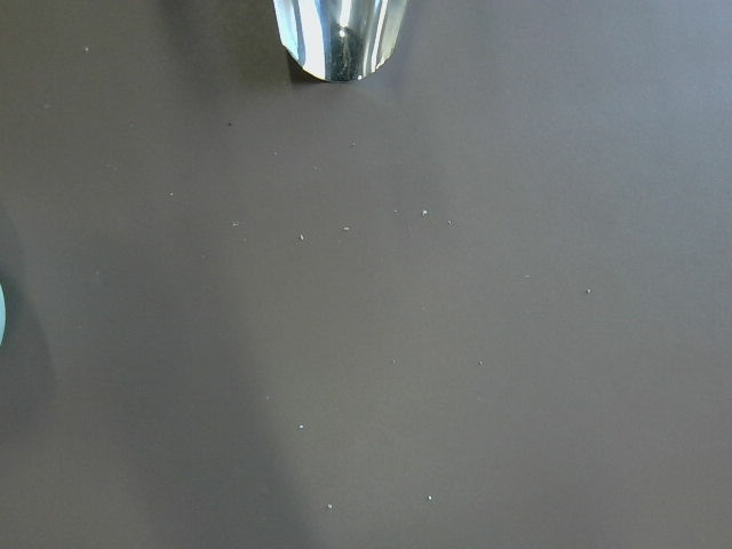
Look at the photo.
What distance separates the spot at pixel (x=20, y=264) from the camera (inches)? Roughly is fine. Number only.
13

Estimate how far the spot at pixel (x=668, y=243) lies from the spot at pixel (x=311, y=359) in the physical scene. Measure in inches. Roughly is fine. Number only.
10

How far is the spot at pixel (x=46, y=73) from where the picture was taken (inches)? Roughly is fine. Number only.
13

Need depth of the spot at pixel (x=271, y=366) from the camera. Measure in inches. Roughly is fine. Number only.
13

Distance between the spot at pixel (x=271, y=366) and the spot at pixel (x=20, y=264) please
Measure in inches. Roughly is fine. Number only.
7

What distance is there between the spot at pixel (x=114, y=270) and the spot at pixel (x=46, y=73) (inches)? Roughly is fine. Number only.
5

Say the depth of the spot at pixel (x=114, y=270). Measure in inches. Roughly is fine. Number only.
13

